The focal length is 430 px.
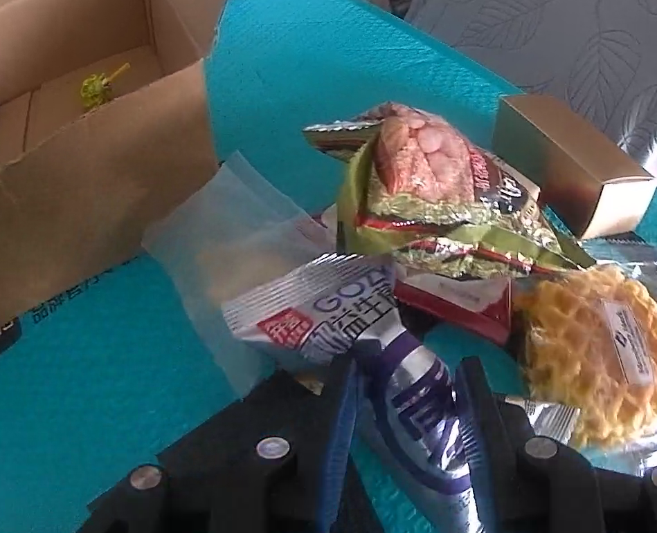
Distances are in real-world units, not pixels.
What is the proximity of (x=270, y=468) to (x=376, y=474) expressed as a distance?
3.17 inches

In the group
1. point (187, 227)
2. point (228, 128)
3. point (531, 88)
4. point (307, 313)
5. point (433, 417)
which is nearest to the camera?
point (433, 417)

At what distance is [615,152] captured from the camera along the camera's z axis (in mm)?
178

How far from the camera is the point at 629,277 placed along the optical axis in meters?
0.16

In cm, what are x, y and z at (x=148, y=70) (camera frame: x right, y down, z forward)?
(-14.6, -14.9, 28.6)

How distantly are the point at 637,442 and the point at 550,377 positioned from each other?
1.91 inches

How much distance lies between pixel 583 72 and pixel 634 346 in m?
0.38

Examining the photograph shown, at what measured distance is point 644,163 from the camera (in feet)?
1.18

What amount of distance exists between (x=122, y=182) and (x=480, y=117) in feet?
0.75

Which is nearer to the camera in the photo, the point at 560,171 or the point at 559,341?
the point at 559,341

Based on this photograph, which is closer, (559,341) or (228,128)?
(559,341)

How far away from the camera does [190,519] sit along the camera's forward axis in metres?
0.07

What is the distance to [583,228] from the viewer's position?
17.7cm

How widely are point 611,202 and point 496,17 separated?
1.302 ft

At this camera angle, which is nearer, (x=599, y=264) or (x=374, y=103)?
(x=599, y=264)

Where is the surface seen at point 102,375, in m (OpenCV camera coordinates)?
(-0.098, 0.046, 0.159)

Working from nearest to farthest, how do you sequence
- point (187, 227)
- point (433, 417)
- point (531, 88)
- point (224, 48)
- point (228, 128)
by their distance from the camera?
point (433, 417)
point (187, 227)
point (228, 128)
point (224, 48)
point (531, 88)

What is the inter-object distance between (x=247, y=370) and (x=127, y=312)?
0.07 m

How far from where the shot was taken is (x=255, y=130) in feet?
0.82

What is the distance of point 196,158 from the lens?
0.571 ft

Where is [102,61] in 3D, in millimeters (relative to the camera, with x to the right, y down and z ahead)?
(-203, -170, 298)

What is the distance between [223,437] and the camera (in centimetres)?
14.8

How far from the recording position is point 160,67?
11.28 inches
